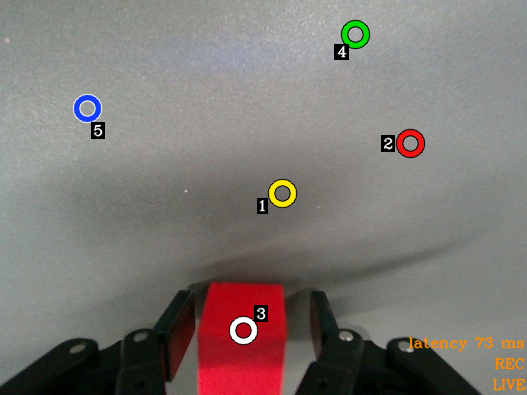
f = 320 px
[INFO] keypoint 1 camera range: 5.6 in.
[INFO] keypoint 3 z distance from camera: 4.9 in.
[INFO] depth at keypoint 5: 5.1 in.
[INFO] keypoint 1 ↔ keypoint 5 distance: 3.5 in.
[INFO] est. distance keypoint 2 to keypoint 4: 2.0 in.
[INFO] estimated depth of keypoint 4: 4.9 in.
